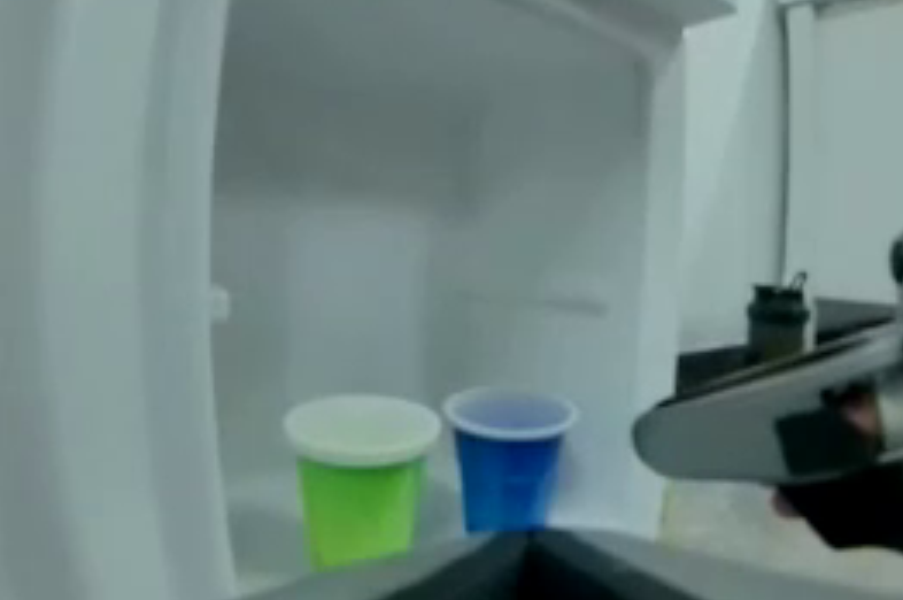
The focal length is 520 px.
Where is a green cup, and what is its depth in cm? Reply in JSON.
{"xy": [360, 481], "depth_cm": 21.6}
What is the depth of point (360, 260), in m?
0.351
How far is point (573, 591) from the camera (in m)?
0.091
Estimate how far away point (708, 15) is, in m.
0.299
